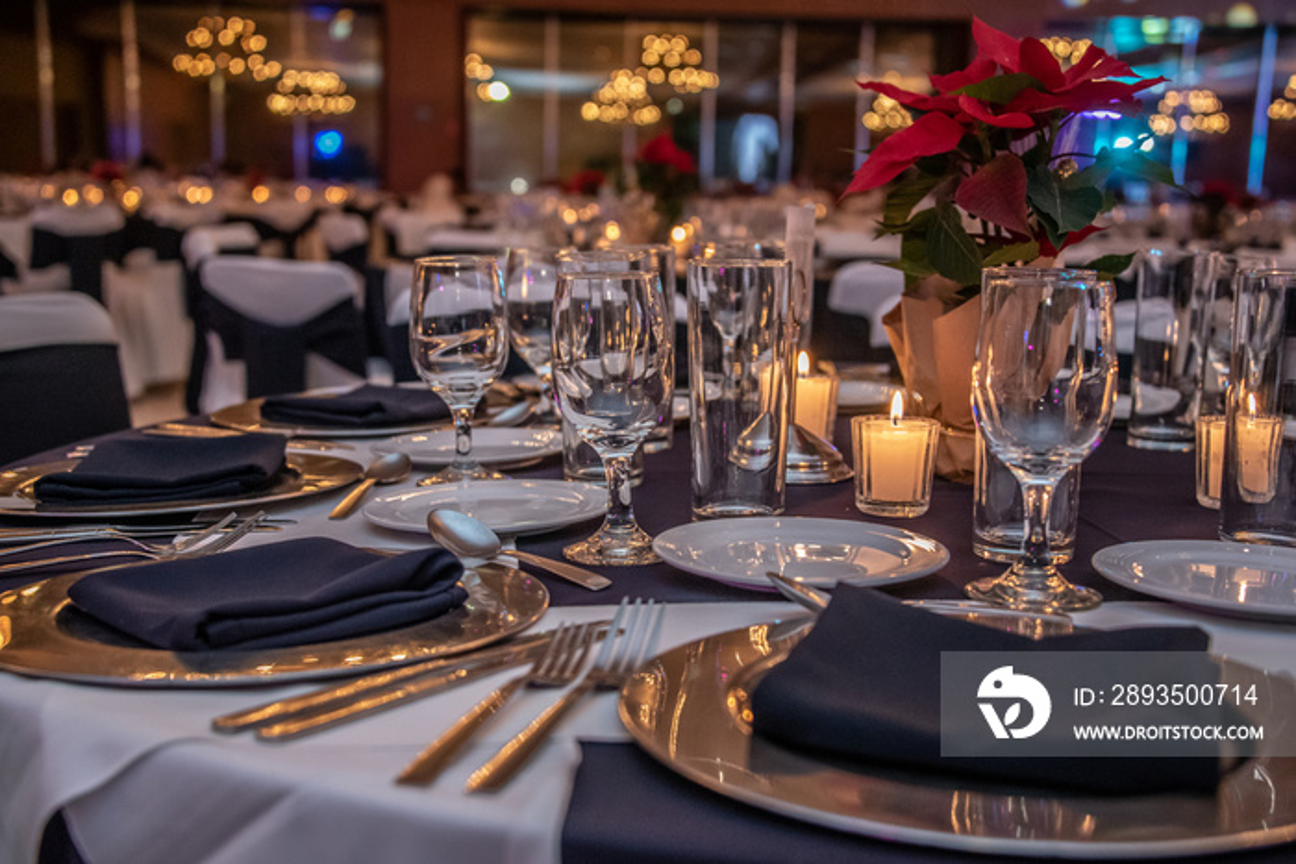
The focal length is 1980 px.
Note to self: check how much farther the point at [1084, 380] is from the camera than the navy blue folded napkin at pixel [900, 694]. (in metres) 0.19 metres
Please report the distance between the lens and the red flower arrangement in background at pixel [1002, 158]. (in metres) 1.47 metres
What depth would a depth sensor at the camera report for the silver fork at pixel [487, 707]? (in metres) 1.05 metres
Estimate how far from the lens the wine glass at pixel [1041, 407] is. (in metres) 1.20 metres
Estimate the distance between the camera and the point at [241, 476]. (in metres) 1.50 metres
